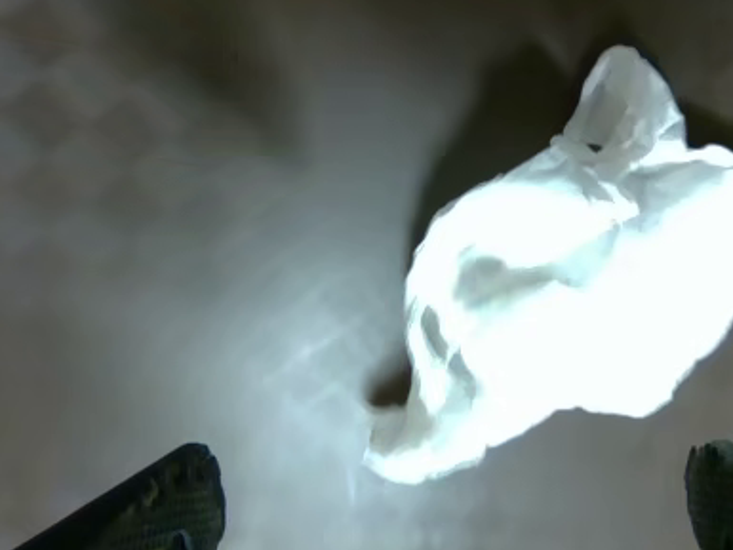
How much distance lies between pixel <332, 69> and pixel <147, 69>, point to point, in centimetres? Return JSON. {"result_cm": 4}
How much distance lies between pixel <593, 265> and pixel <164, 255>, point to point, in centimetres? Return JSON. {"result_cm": 10}
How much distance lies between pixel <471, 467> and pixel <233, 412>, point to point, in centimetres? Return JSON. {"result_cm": 7}
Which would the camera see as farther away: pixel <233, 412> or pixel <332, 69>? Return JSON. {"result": "pixel <233, 412>"}
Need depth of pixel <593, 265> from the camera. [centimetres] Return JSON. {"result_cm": 14}
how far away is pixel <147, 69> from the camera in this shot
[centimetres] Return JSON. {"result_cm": 14}
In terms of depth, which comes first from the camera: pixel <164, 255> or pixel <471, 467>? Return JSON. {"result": "pixel <164, 255>"}
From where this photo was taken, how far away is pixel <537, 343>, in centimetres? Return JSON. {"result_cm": 14}
